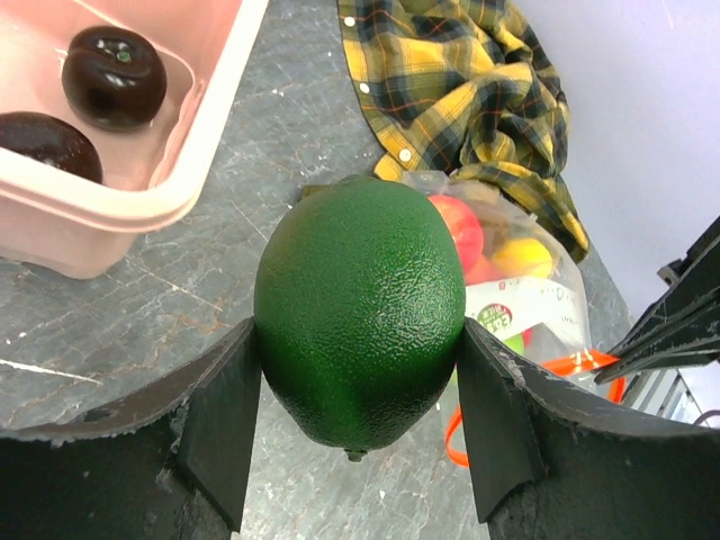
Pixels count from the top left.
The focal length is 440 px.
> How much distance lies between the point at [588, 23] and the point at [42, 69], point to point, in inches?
28.1
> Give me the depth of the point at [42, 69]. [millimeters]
305
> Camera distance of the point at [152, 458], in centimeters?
6.7
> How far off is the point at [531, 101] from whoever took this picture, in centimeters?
55.3
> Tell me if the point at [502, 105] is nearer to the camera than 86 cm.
Yes
